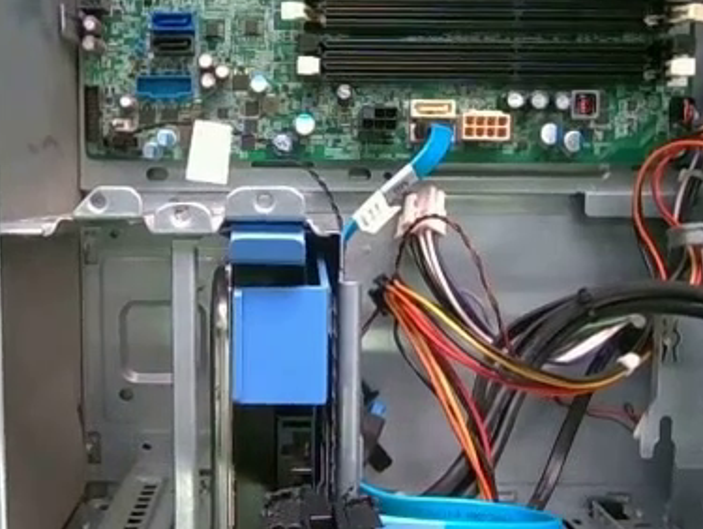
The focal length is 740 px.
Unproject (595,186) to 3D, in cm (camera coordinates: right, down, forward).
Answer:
(10.1, -3.3, 32.3)

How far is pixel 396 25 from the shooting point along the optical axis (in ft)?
0.965

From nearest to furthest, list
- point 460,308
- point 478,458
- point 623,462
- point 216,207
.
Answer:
point 216,207, point 478,458, point 460,308, point 623,462

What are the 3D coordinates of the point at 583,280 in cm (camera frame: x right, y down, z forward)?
(9.8, 0.7, 32.9)

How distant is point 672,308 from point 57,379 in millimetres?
217

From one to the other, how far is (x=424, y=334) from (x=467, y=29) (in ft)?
0.407

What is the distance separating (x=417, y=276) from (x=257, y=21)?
0.123 meters

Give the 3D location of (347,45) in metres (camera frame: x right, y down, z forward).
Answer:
(-0.002, -0.086, 0.293)

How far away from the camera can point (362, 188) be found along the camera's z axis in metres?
0.313

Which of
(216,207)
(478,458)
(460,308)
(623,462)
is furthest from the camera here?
(623,462)

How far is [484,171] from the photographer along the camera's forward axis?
31.7 cm

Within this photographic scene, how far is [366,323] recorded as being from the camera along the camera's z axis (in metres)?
0.318

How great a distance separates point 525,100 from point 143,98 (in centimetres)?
15.3

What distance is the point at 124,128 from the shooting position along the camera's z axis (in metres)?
0.289

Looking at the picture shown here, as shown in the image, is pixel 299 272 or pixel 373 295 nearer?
pixel 299 272

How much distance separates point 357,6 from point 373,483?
0.664 ft

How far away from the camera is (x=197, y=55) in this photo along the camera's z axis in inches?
11.51

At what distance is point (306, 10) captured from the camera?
279mm

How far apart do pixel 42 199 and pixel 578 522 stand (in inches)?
10.13

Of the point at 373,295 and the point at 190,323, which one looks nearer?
the point at 190,323

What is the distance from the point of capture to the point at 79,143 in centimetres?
29.5

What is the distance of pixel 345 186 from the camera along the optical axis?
1.025ft

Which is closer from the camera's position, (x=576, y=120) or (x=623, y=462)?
(x=576, y=120)
